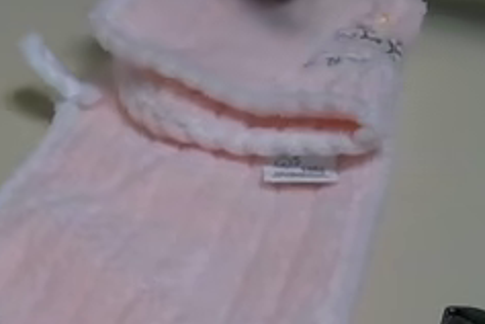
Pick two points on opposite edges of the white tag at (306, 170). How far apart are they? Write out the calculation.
Real size ≈ 2.6 cm
Endpoints: (262, 170), (336, 170)
Apparent size = 336 − 262 = 74 px
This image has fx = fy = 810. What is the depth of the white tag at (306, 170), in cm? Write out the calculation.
Distance = focal length × real size / apparent size = 810 × 2.6 / 74 = 28.5 cm
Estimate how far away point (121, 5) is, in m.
0.331
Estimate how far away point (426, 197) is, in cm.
28.9
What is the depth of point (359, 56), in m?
0.318
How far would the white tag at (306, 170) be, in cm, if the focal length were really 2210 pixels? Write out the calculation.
Distance = focal length × real size / apparent size = 2210 × 2.6 / 74 = 77.6 cm
